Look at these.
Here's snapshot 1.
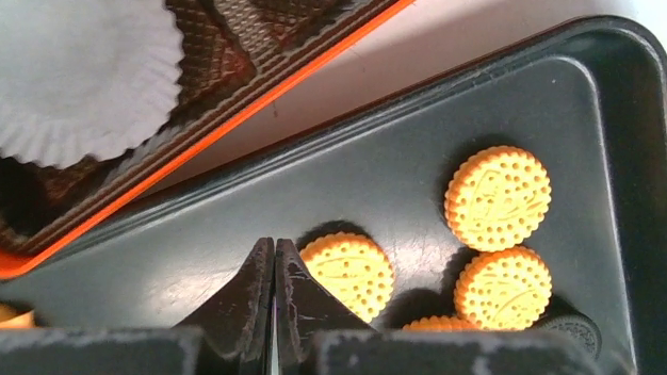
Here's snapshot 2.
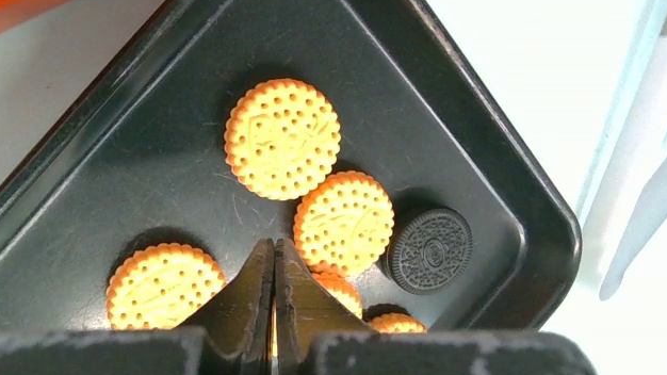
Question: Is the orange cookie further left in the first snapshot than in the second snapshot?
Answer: No.

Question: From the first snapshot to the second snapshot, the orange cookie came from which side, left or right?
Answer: Right.

